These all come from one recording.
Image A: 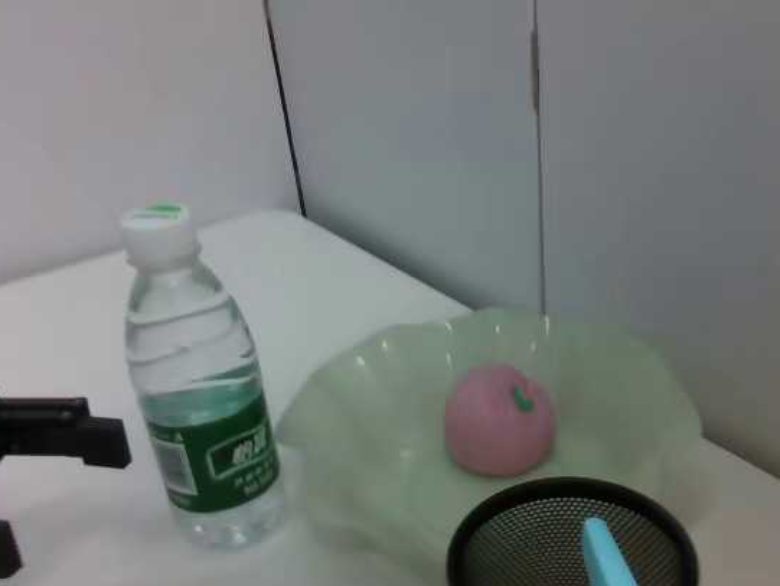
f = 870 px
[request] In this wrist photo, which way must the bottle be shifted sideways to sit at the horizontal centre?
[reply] right
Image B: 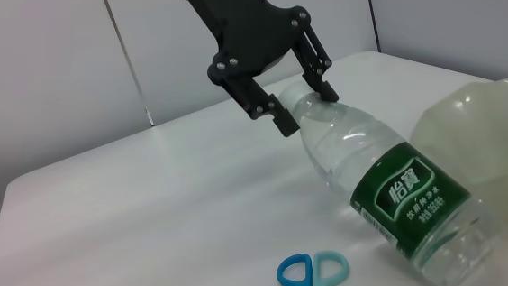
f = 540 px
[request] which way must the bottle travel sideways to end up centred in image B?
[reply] left
